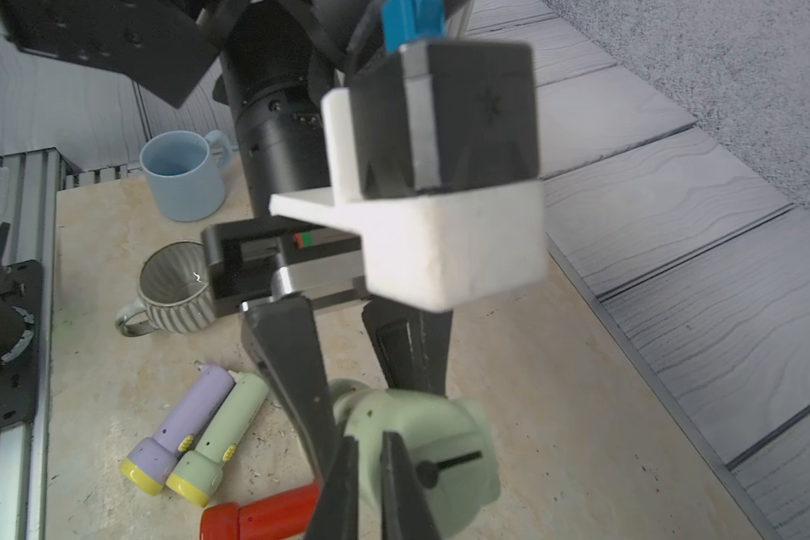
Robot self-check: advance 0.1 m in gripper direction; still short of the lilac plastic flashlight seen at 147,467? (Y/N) Y
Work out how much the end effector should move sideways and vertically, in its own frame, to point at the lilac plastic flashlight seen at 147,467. 22.1 cm to the left / 26.1 cm down
